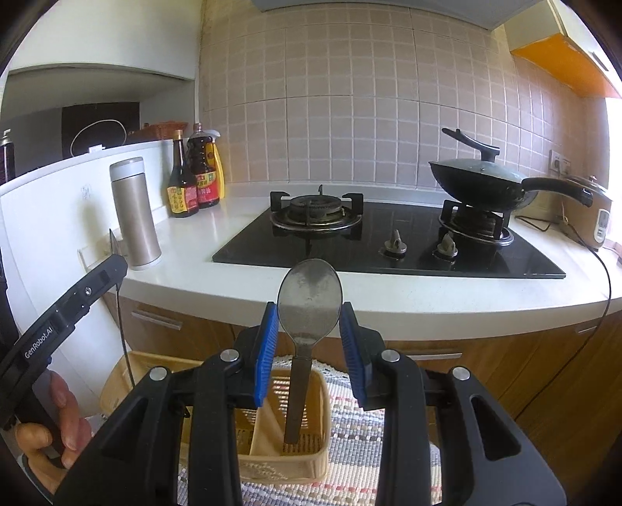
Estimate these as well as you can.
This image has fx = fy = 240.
**From this vantage point, how far off is the striped woven mat at (x=358, y=434)?**
approximately 219 millimeters

**Find out if the grey metal spoon at (x=310, y=300) is farther than 60 millimeters from the camera
Reply YES or NO.**
YES

**Tell me the depth offset from the surface at (x=380, y=345) to the wok at (x=485, y=183).**
approximately 284 millimeters

**the depth at the steel flask at (x=134, y=213)?**
approximately 333 millimeters

**From the camera, how far is the surface at (x=360, y=174)?**
approximately 776 millimeters

**Of the surface at (x=441, y=340) and the surface at (x=105, y=276), which lies nearer to the camera?**
the surface at (x=105, y=276)

